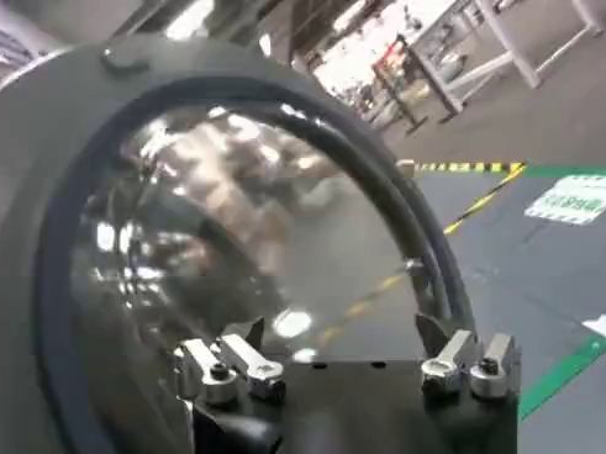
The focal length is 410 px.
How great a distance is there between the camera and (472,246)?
147.6cm

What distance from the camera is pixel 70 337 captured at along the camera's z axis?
0.257 metres

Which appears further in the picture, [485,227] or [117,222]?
[485,227]

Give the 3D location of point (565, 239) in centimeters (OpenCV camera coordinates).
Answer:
(72.8, 3.6, 108.2)

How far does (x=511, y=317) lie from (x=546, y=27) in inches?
154.45

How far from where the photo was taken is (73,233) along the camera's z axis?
279 mm

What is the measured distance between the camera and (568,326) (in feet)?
2.753

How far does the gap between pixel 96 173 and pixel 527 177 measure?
168.6 centimetres

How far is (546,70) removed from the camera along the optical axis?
2750 mm

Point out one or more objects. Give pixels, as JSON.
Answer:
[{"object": "door", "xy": [227, 247]}]

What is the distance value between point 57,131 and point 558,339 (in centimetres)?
94.5

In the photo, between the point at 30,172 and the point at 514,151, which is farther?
the point at 514,151

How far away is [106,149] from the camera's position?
0.306 metres

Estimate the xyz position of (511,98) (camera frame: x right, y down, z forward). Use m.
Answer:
(1.512, -0.935, 2.869)

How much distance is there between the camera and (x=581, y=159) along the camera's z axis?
4.517 feet

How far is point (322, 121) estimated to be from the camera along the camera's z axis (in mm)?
468

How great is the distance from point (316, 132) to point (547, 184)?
4.218 ft

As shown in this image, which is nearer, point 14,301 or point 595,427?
point 14,301
